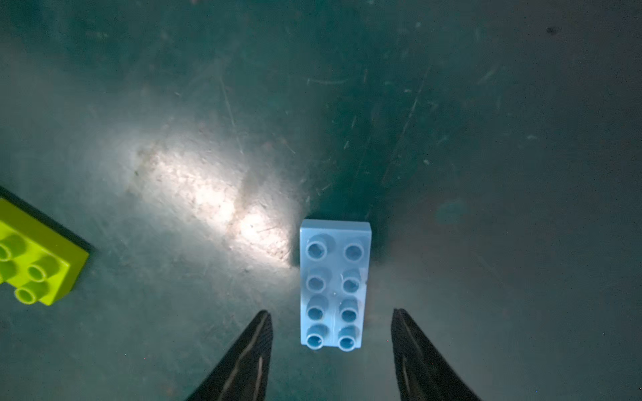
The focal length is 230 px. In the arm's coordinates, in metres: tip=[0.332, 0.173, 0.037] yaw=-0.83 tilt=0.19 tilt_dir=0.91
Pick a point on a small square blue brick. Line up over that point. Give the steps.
Small square blue brick: pixel (335, 243)
Spot straight below the gripper: (324, 301)
Error right in the picture ≈ 0.004 m
Error up in the picture ≈ 0.029 m
Picture right, in the arm's axes = (cos(yaw), sin(yaw)) = (cos(-0.83), sin(-0.83)) = (0.675, -0.738)
Picture up, in the arm's axes = (-sin(yaw), cos(yaw)) = (0.738, 0.675)
Move = error right · picture right + error up · picture up = 0.004 · (0.675, -0.738) + 0.029 · (0.738, 0.675) = (0.024, 0.017) m
New position = tip + move = (0.332, 0.173) + (0.024, 0.017) = (0.356, 0.190) m
Distance to move = √(0.024² + 0.017²) = 0.029 m
Lined up already (within 0.02 m)? 0.029 ≥ 0.02, so no
